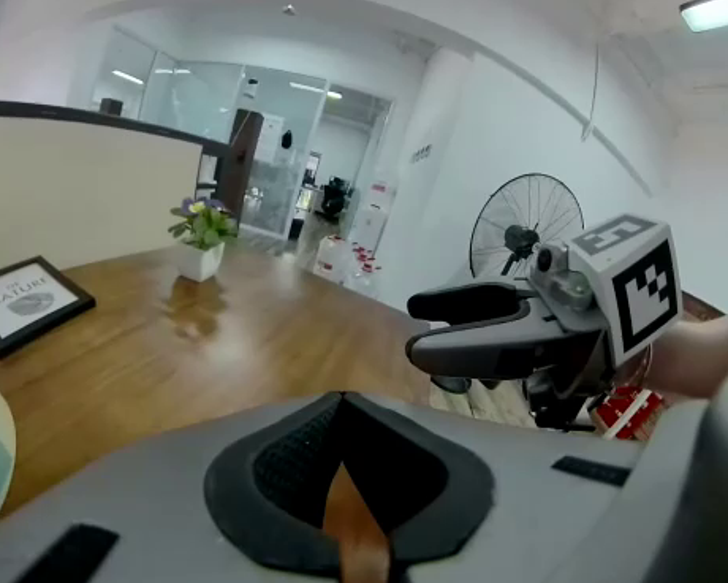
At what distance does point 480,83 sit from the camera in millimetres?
1104

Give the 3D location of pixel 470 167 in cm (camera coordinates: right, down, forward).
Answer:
(63.7, -71.3, 124.1)

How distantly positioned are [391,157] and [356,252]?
1753 mm

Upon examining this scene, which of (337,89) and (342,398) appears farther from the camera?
(337,89)

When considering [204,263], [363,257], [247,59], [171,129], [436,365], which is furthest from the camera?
[247,59]

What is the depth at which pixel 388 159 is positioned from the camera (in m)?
2.932

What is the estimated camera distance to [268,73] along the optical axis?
2.420m

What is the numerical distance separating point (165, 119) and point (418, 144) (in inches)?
149.01

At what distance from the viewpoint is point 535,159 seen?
3.639ft

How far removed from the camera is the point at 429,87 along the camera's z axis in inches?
81.87

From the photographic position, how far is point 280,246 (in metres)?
3.217

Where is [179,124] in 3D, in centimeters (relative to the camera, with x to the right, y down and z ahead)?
(-274.5, -251.3, 247.4)

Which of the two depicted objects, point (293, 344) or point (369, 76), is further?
point (369, 76)

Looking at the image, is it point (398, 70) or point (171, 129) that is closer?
point (171, 129)

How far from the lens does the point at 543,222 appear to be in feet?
3.733

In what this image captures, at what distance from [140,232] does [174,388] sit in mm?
735

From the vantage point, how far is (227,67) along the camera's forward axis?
225.5cm

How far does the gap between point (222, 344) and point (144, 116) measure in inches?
172.18

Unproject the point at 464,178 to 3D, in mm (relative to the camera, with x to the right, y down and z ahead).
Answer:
(601, -654, 1272)

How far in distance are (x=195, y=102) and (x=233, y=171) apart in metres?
2.801

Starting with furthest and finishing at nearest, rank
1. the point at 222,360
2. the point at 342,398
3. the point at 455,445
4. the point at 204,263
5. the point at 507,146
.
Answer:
the point at 507,146, the point at 204,263, the point at 222,360, the point at 342,398, the point at 455,445

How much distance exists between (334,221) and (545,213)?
330.4cm

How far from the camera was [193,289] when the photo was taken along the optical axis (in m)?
0.349
